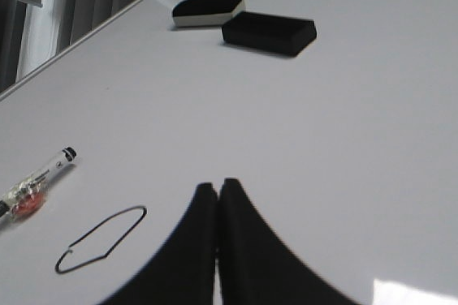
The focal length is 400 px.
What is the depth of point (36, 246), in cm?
35.6
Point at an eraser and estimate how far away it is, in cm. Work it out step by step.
Location: (207, 10)
Opposite edges: (172, 12), (244, 8)
Span in pixels = sqrt((244 - 172)^2 + (12 - 8)^2) = 72 px
Real span ≈ 12.2 cm
Depth = focal length * real span / span in pixels = 400 * 12.2 / 72 = 67.8 cm
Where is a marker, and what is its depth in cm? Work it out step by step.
Location: (23, 199)
Opposite edges: (10, 190), (28, 213)
Span in pixels = sqrt((28 - 10)^2 + (213 - 190)^2) = 29 px
Real span ≈ 2.8 cm
Depth = focal length * real span / span in pixels = 400 * 2.8 / 29 = 38.6 cm
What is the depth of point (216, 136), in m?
0.413
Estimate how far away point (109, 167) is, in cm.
41.7
